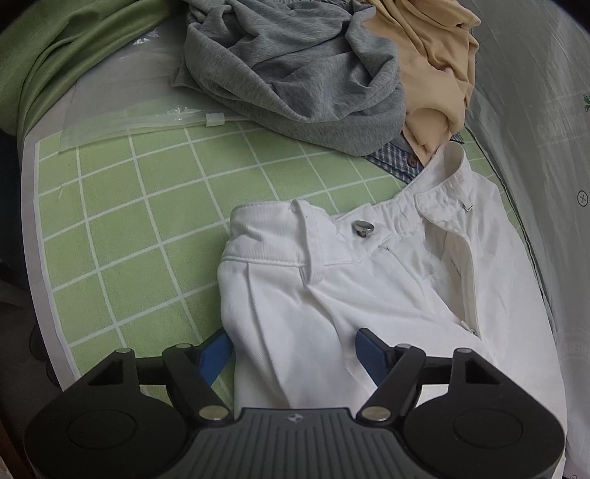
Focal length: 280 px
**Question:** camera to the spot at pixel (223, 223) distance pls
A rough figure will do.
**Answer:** around 0.18 meters

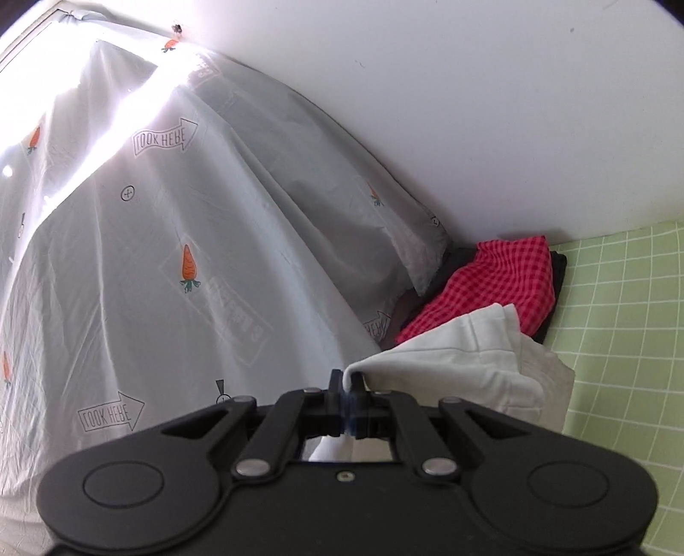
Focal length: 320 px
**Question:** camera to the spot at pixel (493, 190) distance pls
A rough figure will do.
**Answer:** around 0.48 meters

